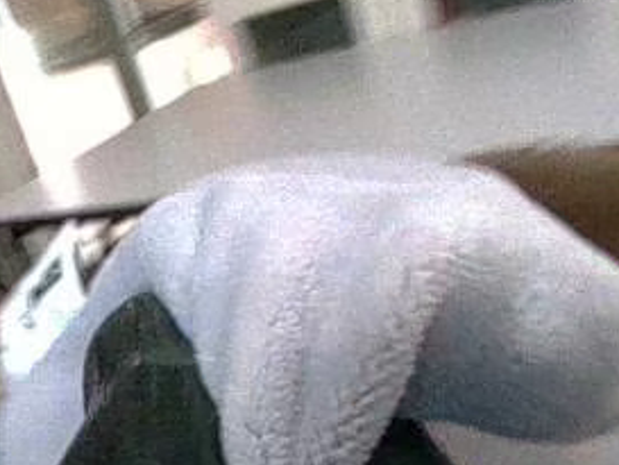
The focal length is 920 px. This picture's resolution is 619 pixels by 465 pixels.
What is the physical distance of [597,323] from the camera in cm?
7.6

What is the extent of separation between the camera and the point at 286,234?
0.074 meters

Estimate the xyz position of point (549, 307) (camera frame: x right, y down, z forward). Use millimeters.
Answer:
(18, 6, 74)

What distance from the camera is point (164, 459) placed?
63 mm

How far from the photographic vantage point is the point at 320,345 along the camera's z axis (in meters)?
0.068

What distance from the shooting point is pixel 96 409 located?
7.1cm

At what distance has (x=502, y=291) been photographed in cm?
7.3

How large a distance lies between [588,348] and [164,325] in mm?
34

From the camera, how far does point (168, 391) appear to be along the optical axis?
0.230 ft

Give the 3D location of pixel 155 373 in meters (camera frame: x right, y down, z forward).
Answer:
(-0.012, 0.011, 0.072)

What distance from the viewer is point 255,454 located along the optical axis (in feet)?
0.213

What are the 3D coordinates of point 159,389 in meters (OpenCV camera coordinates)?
(-0.012, 0.012, 0.070)

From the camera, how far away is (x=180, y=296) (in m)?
0.079
